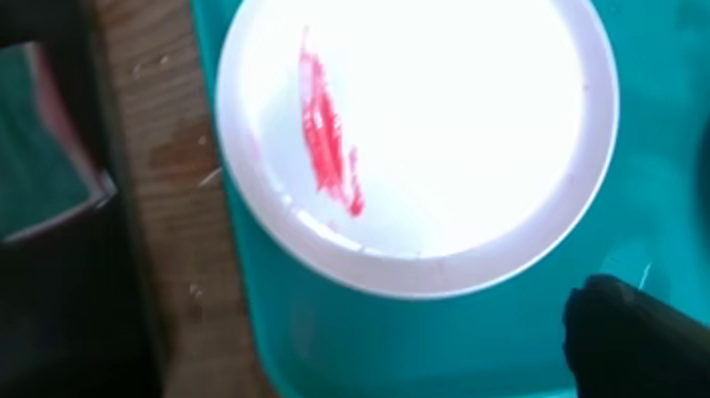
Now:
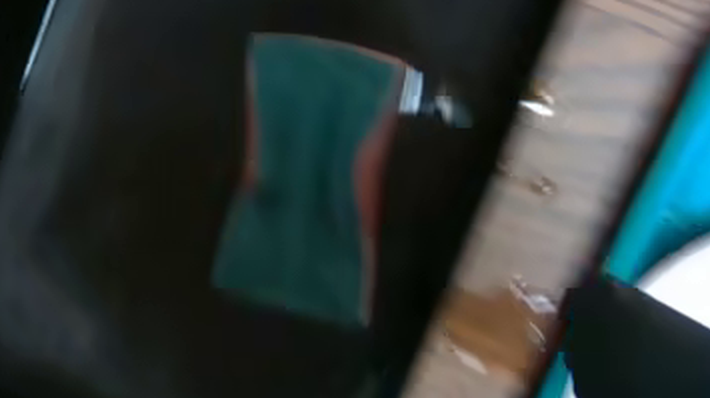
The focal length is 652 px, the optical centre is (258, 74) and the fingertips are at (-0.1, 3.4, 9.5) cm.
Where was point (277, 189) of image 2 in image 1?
[1, 159]
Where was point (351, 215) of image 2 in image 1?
[50, 141]
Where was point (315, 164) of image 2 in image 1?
[8, 129]
